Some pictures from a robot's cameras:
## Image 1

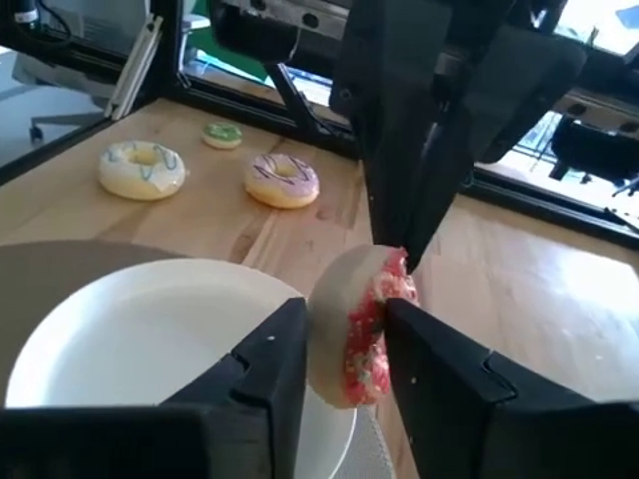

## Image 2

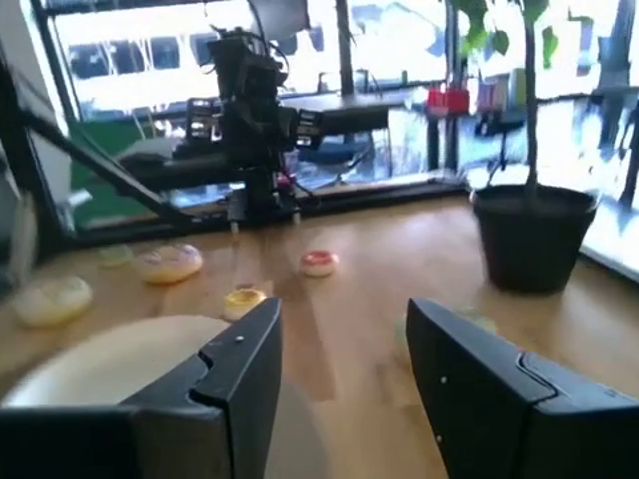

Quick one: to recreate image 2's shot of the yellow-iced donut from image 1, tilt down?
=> no
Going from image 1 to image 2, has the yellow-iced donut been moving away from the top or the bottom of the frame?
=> the top
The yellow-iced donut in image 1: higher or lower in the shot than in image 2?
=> higher
